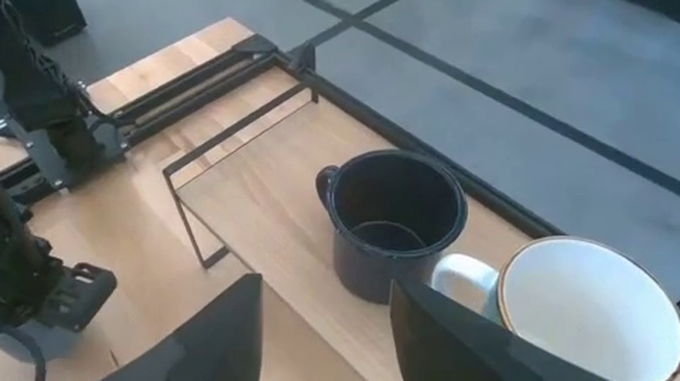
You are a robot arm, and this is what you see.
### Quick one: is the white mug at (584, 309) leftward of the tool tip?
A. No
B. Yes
A

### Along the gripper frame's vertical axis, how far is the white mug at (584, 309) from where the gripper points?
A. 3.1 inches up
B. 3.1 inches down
B

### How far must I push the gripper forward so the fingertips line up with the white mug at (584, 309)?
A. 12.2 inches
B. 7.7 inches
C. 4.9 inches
C

